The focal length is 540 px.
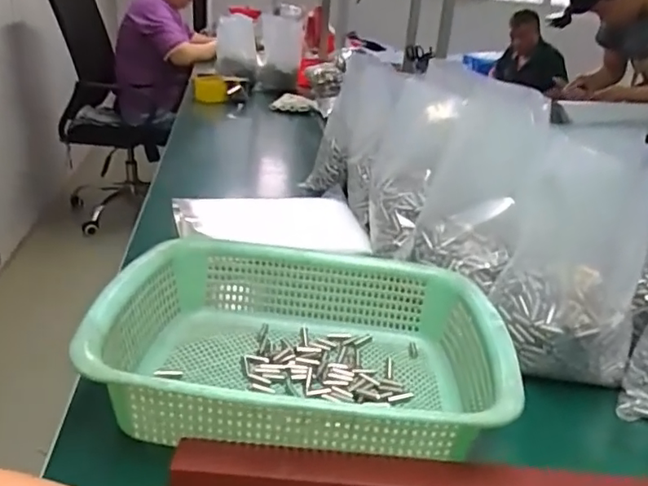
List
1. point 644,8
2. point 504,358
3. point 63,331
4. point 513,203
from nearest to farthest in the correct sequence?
point 504,358, point 513,203, point 644,8, point 63,331

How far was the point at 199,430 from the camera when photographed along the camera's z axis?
0.35 metres

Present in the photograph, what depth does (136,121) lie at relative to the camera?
240.8 centimetres

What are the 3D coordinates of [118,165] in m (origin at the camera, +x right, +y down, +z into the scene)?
(-0.923, -0.351, 2.496)

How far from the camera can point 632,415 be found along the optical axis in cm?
46.2

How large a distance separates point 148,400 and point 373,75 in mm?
593

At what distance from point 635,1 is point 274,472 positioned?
1550 millimetres

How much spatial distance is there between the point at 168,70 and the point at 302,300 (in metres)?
2.03

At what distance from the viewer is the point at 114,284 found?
0.41m

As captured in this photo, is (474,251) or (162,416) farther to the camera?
(474,251)

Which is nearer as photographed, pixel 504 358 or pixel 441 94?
pixel 504 358

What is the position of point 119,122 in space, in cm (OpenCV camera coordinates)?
(-92.3, -54.4, 250.7)

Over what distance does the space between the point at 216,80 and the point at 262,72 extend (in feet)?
0.93

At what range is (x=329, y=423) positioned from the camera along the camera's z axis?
33.7cm

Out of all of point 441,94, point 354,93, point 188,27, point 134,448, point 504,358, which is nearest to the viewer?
point 504,358

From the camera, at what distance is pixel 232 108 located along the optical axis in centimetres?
151.0

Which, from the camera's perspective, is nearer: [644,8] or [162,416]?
[162,416]

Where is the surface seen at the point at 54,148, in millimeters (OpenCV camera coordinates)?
(-1167, -412, 2417)

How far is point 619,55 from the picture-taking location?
1589 mm

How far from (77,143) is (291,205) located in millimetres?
1903

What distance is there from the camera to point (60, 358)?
1.94 meters

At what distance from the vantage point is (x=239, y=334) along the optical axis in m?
0.51

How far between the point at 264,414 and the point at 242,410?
0.045 ft
